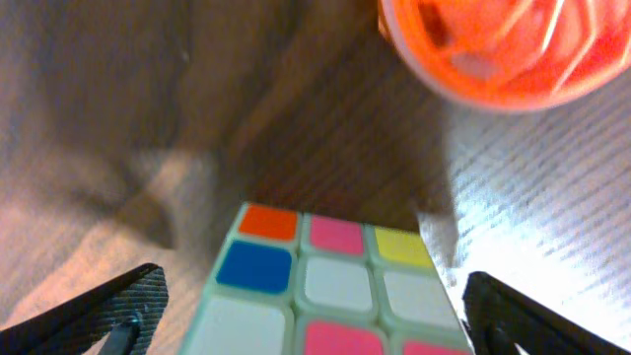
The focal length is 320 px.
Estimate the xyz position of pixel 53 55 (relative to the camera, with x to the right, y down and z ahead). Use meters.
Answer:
(-0.068, -0.032, 0.084)

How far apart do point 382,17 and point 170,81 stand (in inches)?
2.22

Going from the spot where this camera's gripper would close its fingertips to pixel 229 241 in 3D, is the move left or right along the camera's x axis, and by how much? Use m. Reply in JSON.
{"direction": "left", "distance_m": 0.021}

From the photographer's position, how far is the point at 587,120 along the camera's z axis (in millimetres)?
82

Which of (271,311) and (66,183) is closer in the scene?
(271,311)

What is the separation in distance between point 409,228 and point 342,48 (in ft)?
0.184

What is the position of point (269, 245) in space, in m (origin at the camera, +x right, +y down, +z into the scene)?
(-0.011, 0.017, 0.080)

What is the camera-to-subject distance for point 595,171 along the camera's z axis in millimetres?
87

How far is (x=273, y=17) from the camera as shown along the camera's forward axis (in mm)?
77

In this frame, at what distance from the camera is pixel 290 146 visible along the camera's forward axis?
0.090 metres

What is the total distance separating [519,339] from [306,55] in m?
0.082

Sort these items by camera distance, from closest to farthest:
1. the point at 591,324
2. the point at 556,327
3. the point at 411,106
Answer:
the point at 556,327, the point at 411,106, the point at 591,324

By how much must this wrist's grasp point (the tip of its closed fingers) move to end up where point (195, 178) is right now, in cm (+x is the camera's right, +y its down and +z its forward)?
(-3.5, -3.4, 0.1)

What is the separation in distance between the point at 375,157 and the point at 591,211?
6.5 cm

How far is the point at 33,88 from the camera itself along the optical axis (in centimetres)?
8.8

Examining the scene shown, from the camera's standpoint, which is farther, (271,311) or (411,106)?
(411,106)

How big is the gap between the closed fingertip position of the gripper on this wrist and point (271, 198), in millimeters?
31

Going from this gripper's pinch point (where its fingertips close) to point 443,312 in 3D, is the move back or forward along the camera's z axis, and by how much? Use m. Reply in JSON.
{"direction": "back", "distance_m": 0.024}

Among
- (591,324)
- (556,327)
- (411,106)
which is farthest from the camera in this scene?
(591,324)

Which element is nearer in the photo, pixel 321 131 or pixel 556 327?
pixel 556 327

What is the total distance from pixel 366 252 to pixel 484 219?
1.55 inches

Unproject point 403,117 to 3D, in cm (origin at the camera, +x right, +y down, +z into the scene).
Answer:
(2.4, -1.5, 8.4)

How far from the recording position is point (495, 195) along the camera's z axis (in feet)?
0.302

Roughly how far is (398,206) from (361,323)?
41 millimetres

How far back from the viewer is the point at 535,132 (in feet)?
0.275

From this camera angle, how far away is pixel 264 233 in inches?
3.32

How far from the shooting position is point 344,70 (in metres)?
0.081
